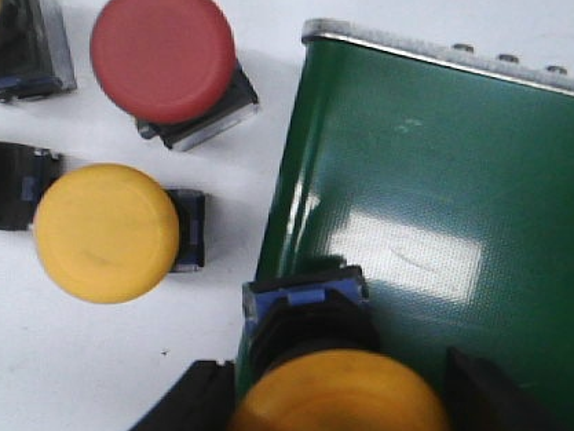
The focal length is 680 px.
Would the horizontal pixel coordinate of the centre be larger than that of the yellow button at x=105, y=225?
yes
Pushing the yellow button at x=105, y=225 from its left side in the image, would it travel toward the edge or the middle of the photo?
the middle
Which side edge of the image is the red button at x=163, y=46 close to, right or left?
left
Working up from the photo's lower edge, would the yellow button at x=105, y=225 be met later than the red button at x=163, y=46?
no
